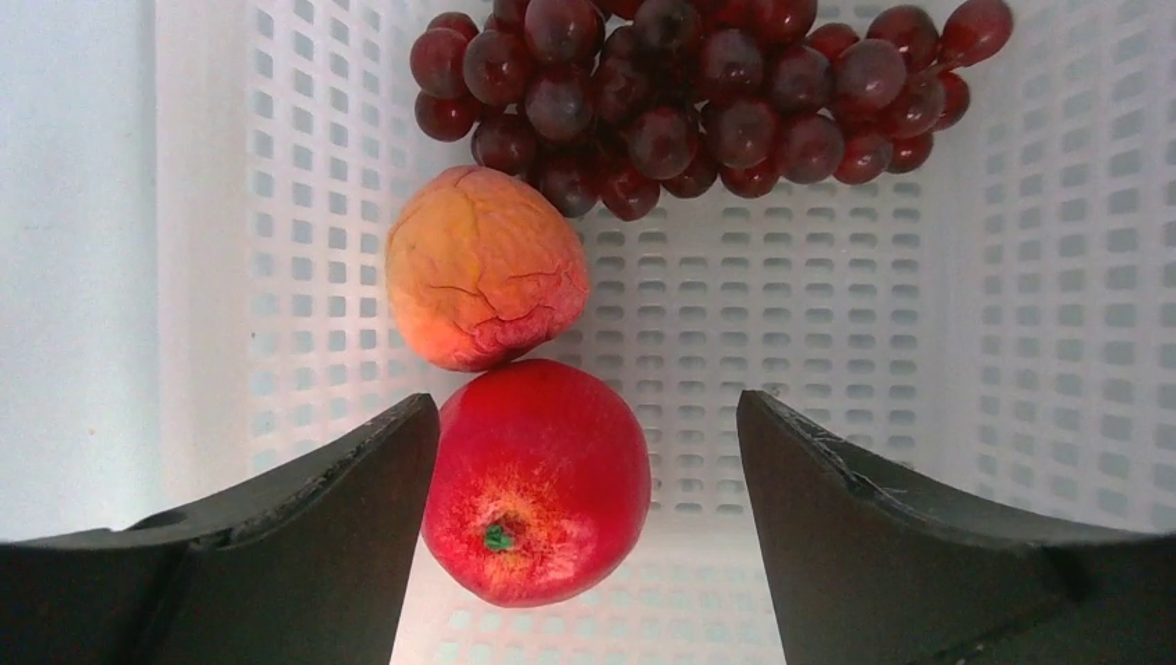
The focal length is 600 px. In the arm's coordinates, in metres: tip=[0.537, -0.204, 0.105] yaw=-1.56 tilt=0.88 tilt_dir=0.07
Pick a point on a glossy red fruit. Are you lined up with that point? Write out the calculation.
Glossy red fruit: at (920, 45)
Where the gripper would land if lowered straight down: (592, 400)
Offset right in the image: about 0.101 m
Offset up in the image: about 0.108 m
Image right, in the arm's axes = (cos(yaw), sin(yaw)) = (cos(-1.56), sin(-1.56)) = (0.011, -1.000)
Image up, in the arm's axes = (-sin(yaw), cos(yaw)) = (1.000, 0.011)
Move = offset right * image right + offset up * image up = 0.101 * (0.011, -1.000) + 0.108 * (1.000, 0.011) = (0.109, -0.100) m
Target = tip + move = (0.537, -0.204) + (0.109, -0.100) = (0.646, -0.304) m
Length of the move = sqrt(0.109^2 + (-0.100)^2) = 0.148 m
Lined up (within 0.02 m)? 0.148 >= 0.02, so no
